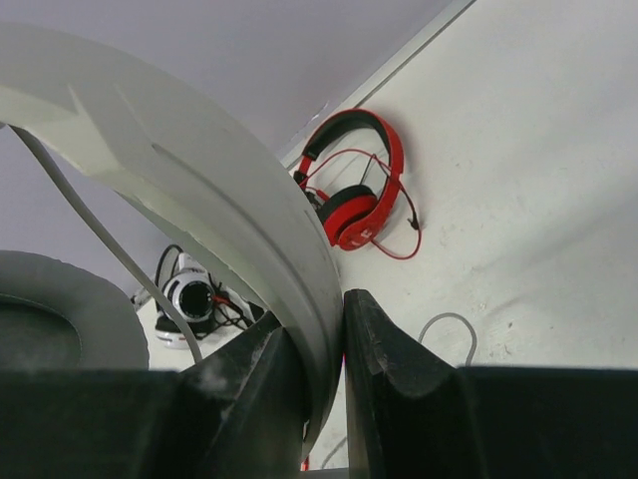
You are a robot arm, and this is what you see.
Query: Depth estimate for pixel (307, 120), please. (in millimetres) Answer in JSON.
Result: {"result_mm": 680}
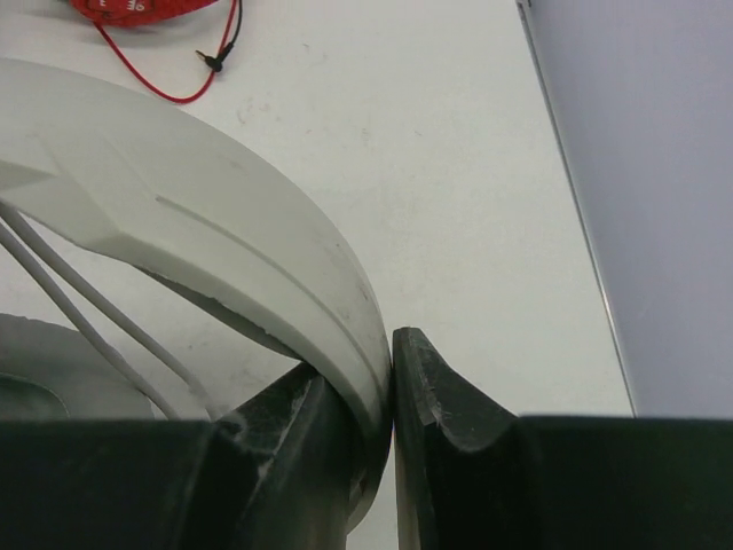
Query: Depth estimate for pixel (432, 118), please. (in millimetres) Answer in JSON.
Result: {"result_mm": 461}
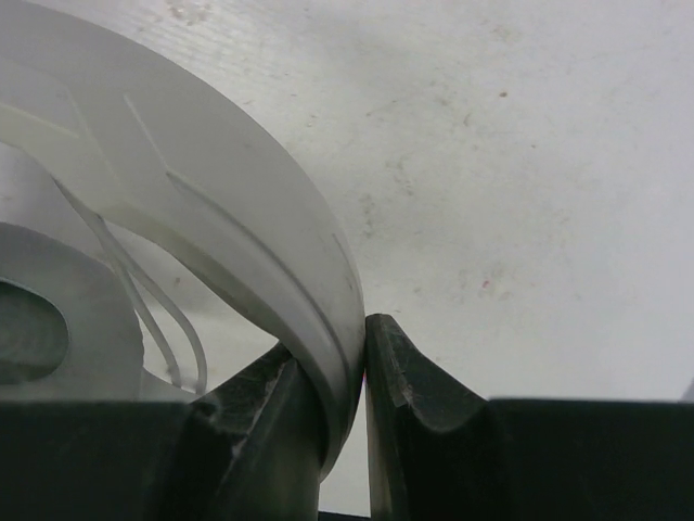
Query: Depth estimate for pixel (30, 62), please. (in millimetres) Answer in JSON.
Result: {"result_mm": 76}
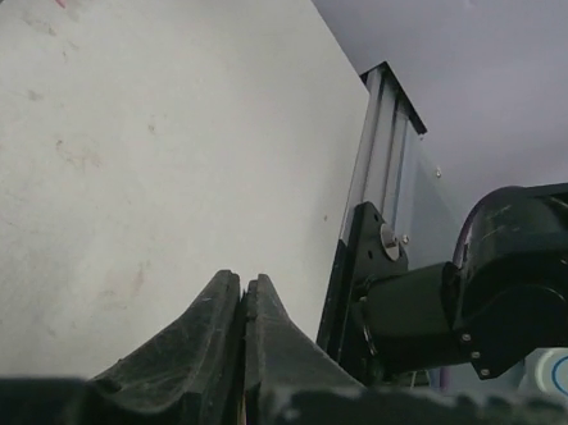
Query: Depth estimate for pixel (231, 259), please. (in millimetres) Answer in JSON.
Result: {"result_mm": 278}
